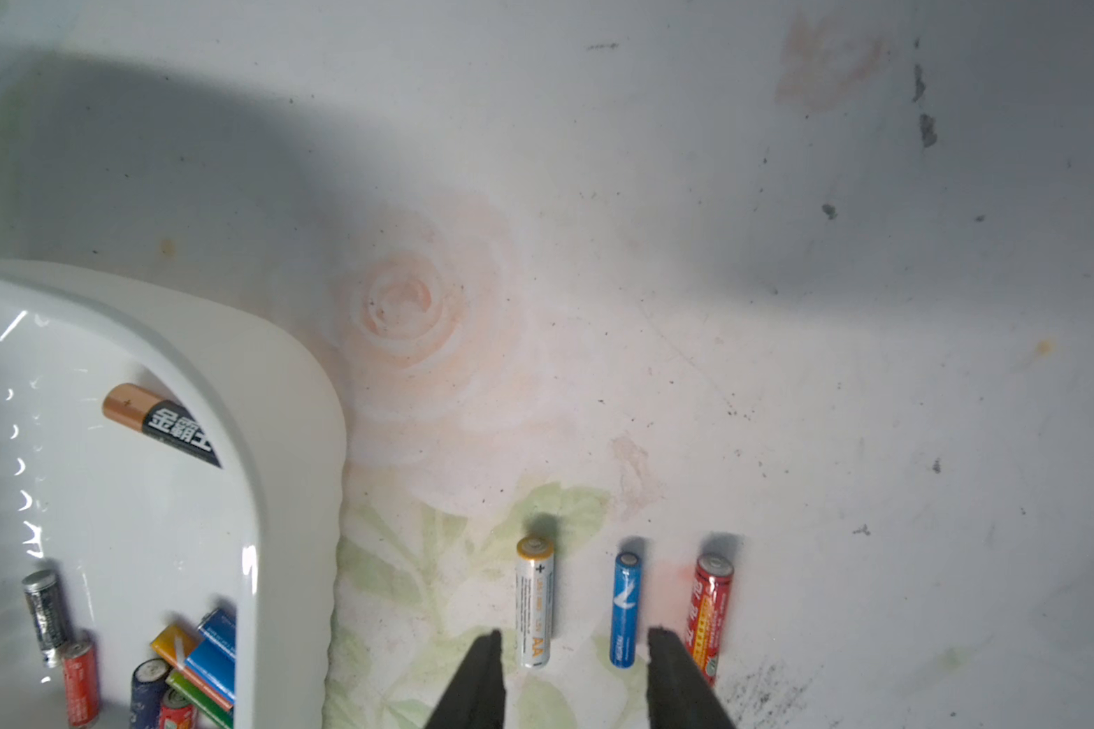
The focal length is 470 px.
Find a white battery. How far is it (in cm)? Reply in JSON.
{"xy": [535, 600], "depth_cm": 18.0}
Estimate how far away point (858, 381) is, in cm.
16.1
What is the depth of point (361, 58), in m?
0.15
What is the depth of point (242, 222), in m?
0.17
